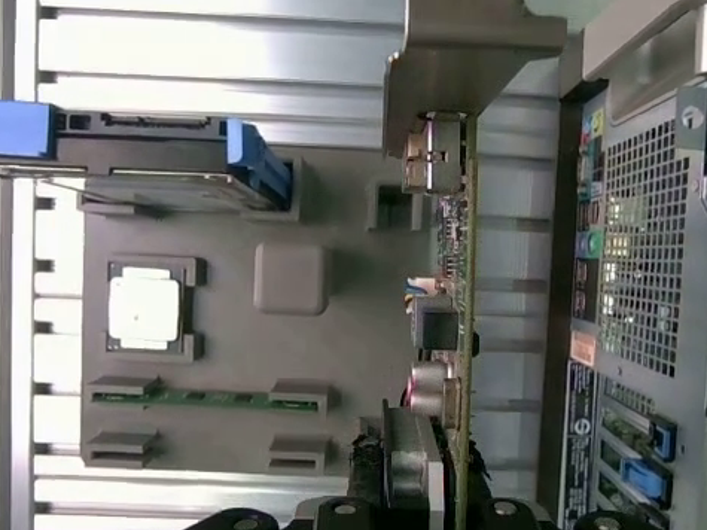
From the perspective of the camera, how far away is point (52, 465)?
388 millimetres

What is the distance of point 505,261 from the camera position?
37.6 cm

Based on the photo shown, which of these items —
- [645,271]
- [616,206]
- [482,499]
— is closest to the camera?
[482,499]

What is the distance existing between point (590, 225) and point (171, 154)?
23.6 centimetres

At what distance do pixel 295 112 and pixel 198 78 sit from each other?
6.5 centimetres

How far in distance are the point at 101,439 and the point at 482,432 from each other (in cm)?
24.0

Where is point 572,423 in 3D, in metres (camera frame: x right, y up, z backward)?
(0.138, -0.100, -0.359)

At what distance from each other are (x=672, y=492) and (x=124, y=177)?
0.253 metres

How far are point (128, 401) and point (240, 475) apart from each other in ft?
0.287

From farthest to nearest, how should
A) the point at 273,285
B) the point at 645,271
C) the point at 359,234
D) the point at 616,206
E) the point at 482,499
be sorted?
the point at 359,234 → the point at 616,206 → the point at 645,271 → the point at 273,285 → the point at 482,499

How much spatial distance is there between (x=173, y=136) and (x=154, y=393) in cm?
19.6

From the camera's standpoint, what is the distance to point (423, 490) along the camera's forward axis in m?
0.116

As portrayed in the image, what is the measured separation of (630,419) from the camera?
28.3cm

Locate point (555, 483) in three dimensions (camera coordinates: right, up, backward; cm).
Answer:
(12.9, -13.9, -36.1)

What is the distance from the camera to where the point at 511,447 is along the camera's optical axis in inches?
14.82

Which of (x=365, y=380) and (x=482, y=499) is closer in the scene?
(x=482, y=499)

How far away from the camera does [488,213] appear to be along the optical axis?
376 millimetres

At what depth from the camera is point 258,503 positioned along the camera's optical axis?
1.254 feet

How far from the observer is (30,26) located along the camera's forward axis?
386 millimetres

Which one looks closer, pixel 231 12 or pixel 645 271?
pixel 645 271

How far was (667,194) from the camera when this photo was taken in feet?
0.816

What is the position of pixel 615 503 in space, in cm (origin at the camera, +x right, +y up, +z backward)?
(14.9, -13.6, -31.9)

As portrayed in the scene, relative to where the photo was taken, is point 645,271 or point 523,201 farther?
point 523,201
